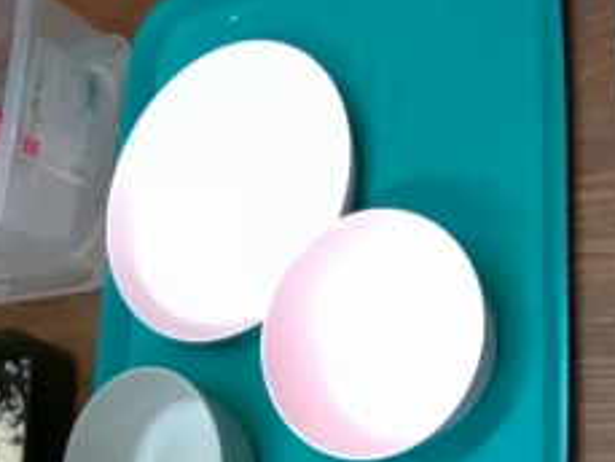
Distance of the point at x=339, y=81 from camera < 21 centimeters?
(A) No (B) Yes
A
How much distance separates the camera from the point at x=98, y=49?
(A) 400 centimeters (B) 60 centimeters (C) 113 centimeters (D) 213 centimeters
B
How far is the point at x=14, y=452 from where the picture was taken?
(A) 13 centimeters (B) 36 centimeters (C) 22 centimeters (D) 59 centimeters
D
With the point at x=516, y=259 as zero, what's the depth of the point at x=84, y=159?
(A) 15 centimeters (B) 29 centimeters
A
Find the distance between the point at x=565, y=1 and the camera.
(A) 74 centimeters (B) 17 centimeters (C) 45 centimeters (D) 27 centimeters
C
